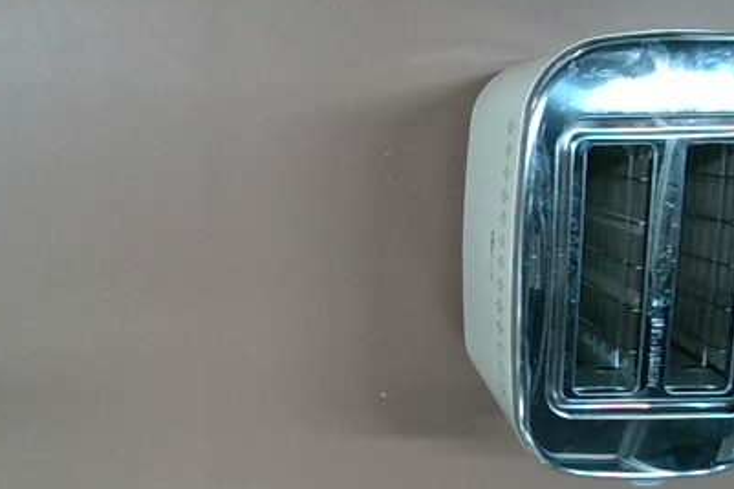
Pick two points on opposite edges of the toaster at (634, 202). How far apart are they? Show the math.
Actual span ≈ 25.1 cm
Edges: (618, 477), (645, 33)
Span in pixels = sqrt((645 - 618)^2 + (477 - 33)^2) = 445 px
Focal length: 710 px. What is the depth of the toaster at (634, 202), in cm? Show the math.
Distance from the camera = focal length * actual span / span in pixels = 710 * 25.1 / 445 = 40.0 cm
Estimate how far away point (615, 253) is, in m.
0.41
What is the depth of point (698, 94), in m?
0.36
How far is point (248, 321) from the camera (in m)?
0.58
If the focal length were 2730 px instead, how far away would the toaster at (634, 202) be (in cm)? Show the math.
Distance from the camera = focal length * actual span / span in pixels = 2730 * 25.1 / 445 = 154.0 cm
